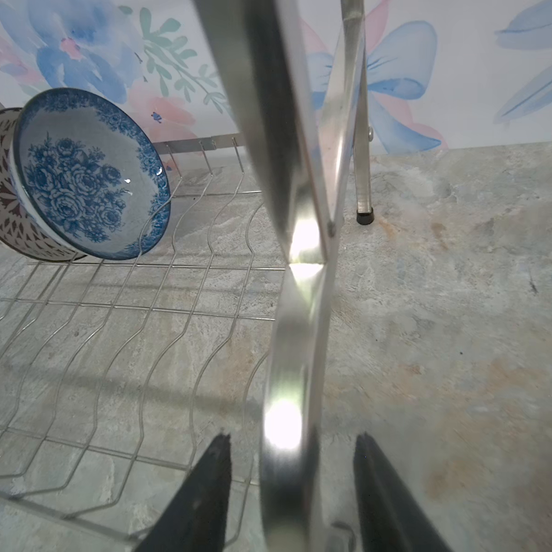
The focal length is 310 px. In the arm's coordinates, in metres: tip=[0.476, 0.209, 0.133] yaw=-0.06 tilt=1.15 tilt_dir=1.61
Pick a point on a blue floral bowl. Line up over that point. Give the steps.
Blue floral bowl: pixel (89, 176)
Going straight down, the gripper lands at: (298, 453)
Offset right in the picture ≈ -0.177 m
Offset up in the picture ≈ 0.198 m
Picture right, in the arm's axes = (cos(yaw), sin(yaw)) = (cos(-0.06), sin(-0.06)) = (0.998, -0.060)
Picture up, in the arm's axes = (-sin(yaw), cos(yaw)) = (0.060, 0.998)
Move = offset right × picture right + offset up × picture up = -0.177 × (0.998, -0.060) + 0.198 × (0.060, 0.998) = (-0.165, 0.208) m
New position = tip + move = (0.476, 0.209) + (-0.165, 0.208) = (0.311, 0.417) m
Distance to move = √((-0.165)² + 0.208²) = 0.265 m
Lined up already (within 0.02 m)? 0.265 ≥ 0.02, so no
